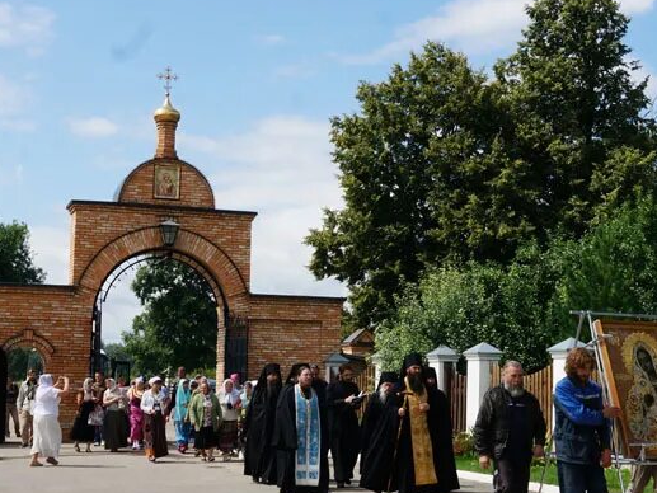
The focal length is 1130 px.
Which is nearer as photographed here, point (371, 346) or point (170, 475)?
point (170, 475)

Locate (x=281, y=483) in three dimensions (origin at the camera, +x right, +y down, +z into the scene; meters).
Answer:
(-0.62, 3.15, 15.03)

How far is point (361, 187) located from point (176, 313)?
108 ft

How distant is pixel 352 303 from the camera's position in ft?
117

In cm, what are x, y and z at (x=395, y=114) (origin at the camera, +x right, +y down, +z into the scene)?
(207, -402, 3449)

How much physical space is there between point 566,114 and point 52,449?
62.0 ft

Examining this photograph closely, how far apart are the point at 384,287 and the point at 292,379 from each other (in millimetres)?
19294

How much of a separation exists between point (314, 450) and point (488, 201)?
1883 cm

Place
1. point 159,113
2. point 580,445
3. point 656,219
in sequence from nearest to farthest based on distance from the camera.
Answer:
point 580,445 → point 656,219 → point 159,113

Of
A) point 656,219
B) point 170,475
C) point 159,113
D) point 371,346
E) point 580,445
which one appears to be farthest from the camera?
point 371,346

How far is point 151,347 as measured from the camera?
67054mm

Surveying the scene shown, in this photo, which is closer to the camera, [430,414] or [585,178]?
[430,414]

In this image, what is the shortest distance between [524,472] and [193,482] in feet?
27.3

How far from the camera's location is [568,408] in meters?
9.72

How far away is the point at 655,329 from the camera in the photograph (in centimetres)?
1201

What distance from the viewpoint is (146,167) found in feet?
101

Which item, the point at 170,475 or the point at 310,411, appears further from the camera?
the point at 170,475

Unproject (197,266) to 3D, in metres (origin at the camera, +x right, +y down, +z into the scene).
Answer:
(-3.50, 0.54, 30.93)

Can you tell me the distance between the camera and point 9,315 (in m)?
29.1

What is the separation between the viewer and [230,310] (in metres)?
30.6

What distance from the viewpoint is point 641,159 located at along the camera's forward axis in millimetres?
31882

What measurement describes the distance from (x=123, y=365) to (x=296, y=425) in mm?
18352

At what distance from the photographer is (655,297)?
25.1 metres
